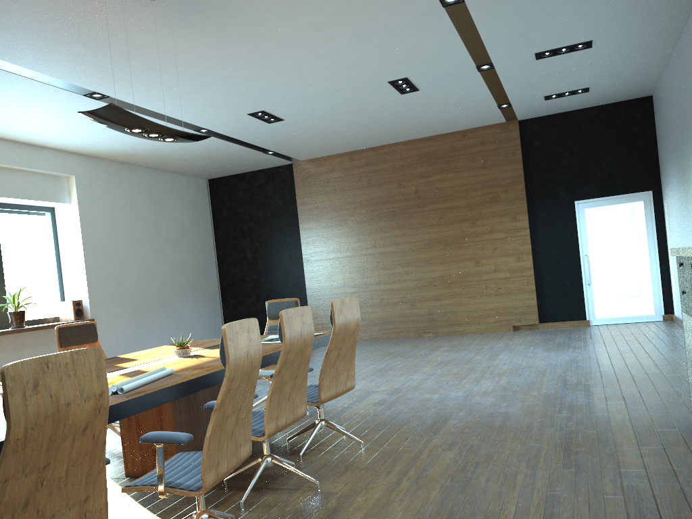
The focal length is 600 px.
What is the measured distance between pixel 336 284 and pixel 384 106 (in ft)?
13.6

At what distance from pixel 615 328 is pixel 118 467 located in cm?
796

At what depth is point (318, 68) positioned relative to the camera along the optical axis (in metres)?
6.93

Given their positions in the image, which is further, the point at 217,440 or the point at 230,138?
the point at 230,138

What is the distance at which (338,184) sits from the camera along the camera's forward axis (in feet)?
38.6

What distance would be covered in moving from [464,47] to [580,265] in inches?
200

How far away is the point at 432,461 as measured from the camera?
13.0 ft

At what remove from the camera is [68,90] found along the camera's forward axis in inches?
267

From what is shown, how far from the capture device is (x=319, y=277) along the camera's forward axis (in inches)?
473

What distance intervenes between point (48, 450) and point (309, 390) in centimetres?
282

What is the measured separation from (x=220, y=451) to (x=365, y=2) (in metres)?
4.29

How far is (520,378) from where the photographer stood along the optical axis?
6.43m

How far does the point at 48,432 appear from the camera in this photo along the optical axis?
1.94 metres

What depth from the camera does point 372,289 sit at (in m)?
11.6

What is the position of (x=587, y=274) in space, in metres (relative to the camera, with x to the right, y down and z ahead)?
(4.15, -0.23, 10.29)

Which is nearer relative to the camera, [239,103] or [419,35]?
[419,35]

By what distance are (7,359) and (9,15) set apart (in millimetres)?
5040

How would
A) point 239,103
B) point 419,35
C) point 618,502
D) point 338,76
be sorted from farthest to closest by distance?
point 239,103
point 338,76
point 419,35
point 618,502

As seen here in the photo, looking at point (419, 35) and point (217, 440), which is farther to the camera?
point (419, 35)

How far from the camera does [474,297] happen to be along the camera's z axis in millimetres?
10936

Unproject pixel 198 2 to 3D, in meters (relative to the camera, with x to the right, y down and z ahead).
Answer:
(-1.25, -2.40, 5.05)

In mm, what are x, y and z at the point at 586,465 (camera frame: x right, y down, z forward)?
(1442, 1066, 3584)

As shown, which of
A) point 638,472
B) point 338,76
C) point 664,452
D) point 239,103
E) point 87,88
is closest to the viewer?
point 638,472
